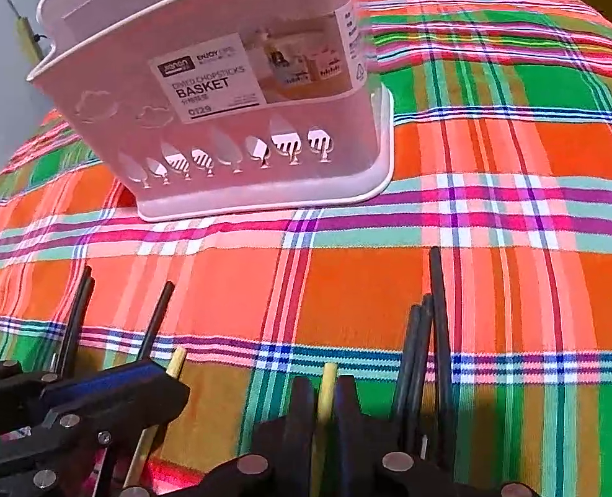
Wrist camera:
The surface at (198, 405) is how far from the camera? Roughly is fine. Answer: 132 mm.
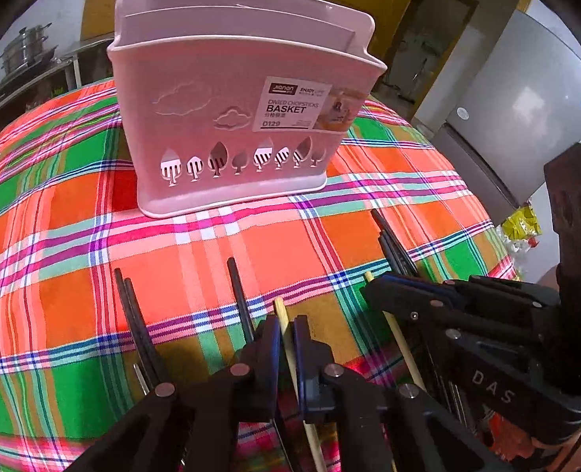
The pale wooden chopstick near (282, 319) is how far from the camera? Roughly is fine. Answer: 120 mm.
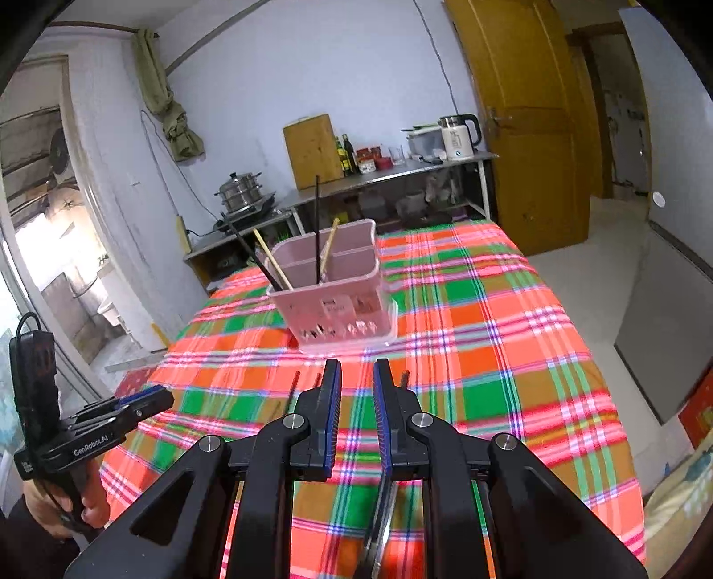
The pink utensil caddy near (338, 307) is how far from the camera? Roughly is fine. Answer: 338 mm.
